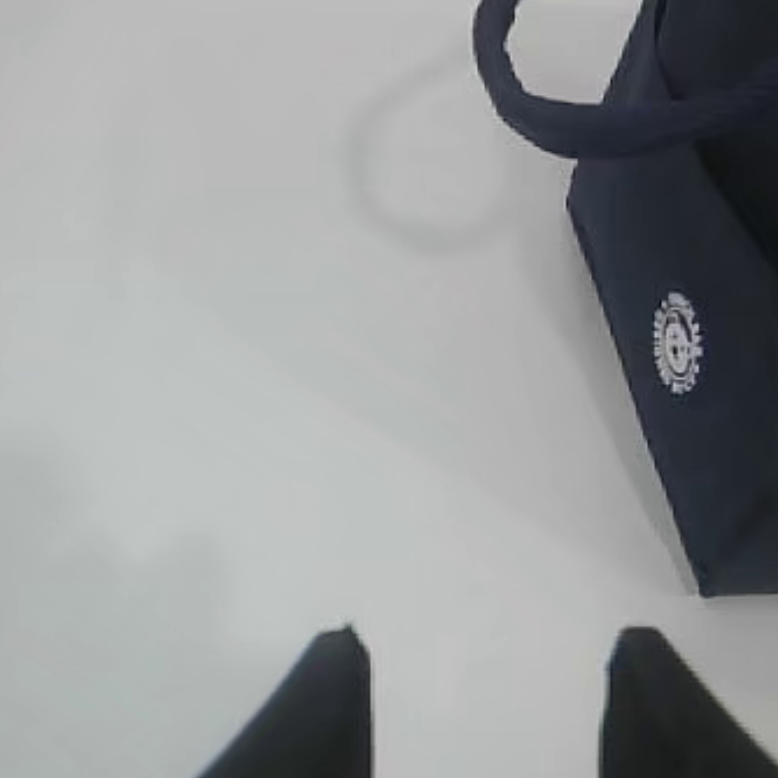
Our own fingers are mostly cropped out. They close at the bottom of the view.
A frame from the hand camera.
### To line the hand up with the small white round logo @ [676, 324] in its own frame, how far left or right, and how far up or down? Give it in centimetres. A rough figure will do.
6 cm to the right and 3 cm down

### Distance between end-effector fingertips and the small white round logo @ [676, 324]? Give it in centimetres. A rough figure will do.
27 cm

